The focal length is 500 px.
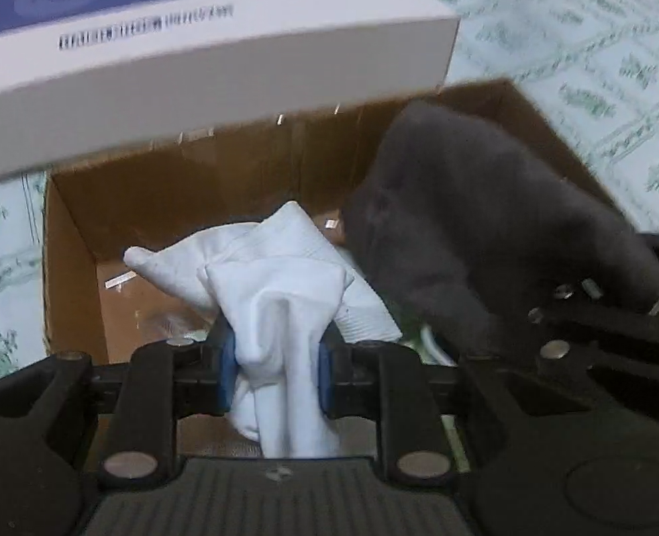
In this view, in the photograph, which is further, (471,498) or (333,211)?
(333,211)

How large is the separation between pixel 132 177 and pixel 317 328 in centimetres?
9.7

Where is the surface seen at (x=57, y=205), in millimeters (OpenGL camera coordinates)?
(-100, 21, -164)

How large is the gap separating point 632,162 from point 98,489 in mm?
340

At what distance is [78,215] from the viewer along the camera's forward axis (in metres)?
0.180

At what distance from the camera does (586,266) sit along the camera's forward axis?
0.135 metres

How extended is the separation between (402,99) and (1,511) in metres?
0.200

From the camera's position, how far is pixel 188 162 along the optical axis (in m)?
0.181

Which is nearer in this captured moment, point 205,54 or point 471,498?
point 471,498

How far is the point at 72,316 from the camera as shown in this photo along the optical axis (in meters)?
0.156

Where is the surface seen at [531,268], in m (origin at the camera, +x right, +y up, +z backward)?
(0.064, -0.002, -0.151)

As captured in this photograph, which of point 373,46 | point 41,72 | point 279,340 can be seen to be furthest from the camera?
point 373,46

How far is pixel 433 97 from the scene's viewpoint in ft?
0.691

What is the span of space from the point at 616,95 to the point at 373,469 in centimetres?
37.4

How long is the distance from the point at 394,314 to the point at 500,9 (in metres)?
0.329

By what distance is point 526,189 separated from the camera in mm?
145

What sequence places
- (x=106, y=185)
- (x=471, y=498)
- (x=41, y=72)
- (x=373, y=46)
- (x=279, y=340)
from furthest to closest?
(x=373, y=46) > (x=41, y=72) > (x=106, y=185) > (x=279, y=340) > (x=471, y=498)

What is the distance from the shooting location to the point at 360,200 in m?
0.206

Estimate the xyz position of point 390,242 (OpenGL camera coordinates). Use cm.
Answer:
(2.4, 1.0, -19.4)

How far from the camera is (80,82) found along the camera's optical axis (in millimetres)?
211

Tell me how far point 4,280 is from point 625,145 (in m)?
0.382

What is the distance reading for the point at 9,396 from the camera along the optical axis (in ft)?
0.249

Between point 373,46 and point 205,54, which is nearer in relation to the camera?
point 205,54
